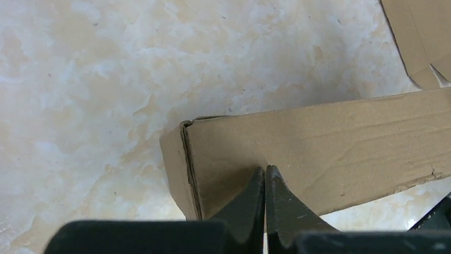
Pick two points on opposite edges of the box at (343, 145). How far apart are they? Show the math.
True span ≈ 5.9 cm
Edge pixels: (338, 103), (351, 206)
Apparent span = √((351 - 338)² + (206 - 103)²) = 104 px
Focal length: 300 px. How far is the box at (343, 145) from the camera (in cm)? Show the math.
Depth = focal length × true span / apparent span = 300 × 5.9 / 104 = 17.0 cm
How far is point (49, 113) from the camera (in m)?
0.273
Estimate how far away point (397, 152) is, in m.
0.185
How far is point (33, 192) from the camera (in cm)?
26.5
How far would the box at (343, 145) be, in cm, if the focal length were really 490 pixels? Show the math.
Depth = focal length × true span / apparent span = 490 × 5.9 / 104 = 27.8 cm
